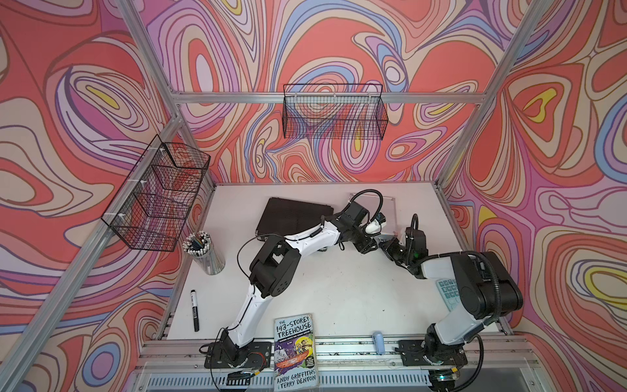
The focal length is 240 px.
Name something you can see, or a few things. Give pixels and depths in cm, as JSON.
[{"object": "silver pencil cup", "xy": [202, 250], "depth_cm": 79.0}]
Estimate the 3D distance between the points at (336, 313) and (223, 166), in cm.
85.1
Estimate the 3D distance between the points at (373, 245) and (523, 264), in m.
0.473
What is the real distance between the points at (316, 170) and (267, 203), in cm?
31.2
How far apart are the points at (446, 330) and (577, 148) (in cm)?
57.0
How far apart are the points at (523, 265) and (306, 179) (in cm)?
92.4
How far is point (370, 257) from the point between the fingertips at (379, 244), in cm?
6.9
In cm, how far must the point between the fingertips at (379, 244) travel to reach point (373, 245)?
16.6
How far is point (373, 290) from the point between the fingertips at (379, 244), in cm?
19.1
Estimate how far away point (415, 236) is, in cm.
76.2
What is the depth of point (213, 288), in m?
0.893
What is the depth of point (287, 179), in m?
1.249
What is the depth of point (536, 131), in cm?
72.0
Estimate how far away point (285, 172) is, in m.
1.209
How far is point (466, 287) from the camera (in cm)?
50.2
